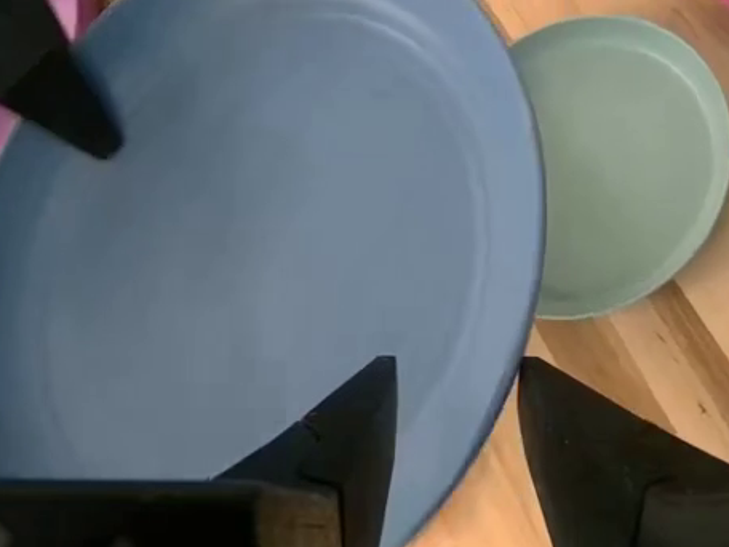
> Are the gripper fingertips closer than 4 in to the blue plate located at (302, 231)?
Yes
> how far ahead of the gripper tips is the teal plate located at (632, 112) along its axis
23.6 cm
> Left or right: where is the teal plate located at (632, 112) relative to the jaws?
Right
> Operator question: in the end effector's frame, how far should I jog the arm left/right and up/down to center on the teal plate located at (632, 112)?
Right: 12.0 cm, up: 5.0 cm
